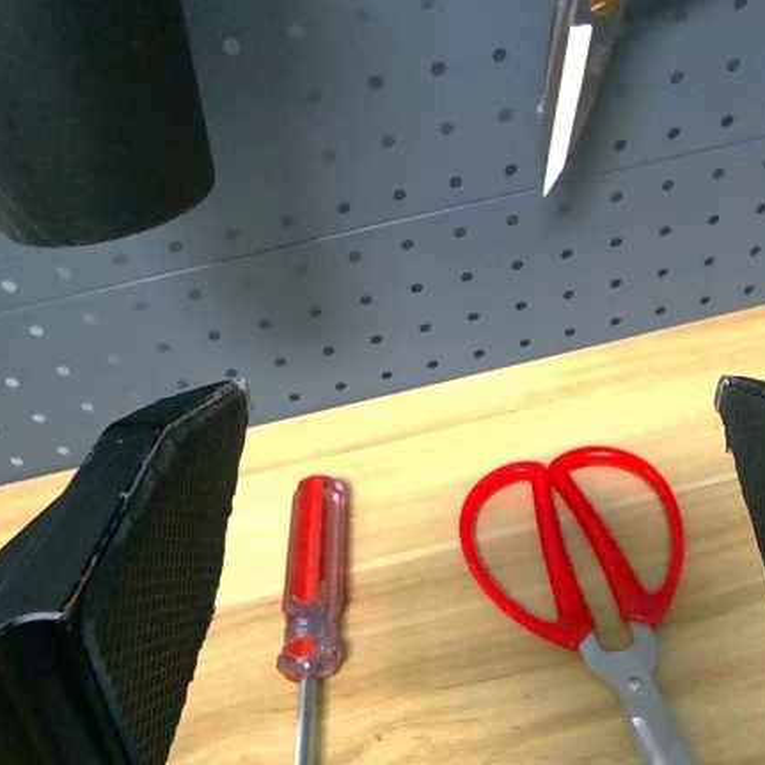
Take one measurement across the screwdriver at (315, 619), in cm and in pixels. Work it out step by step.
Actual size: about 2.2 cm
Opposite edges: (285, 617), (343, 622)
Size in the image = sqrt((343 - 285)^2 + (622 - 617)^2) = 58 px
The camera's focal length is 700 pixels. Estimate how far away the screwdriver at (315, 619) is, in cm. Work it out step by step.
Depth = focal length * actual size / size in the image = 700 * 2.2 / 58 = 26.6 cm
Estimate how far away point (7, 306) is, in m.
0.300
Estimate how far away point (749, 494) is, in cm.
9.6
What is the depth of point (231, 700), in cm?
25.4
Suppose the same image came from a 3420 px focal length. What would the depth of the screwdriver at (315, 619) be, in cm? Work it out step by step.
Depth = focal length * actual size / size in the image = 3420 * 2.2 / 58 = 129.7 cm
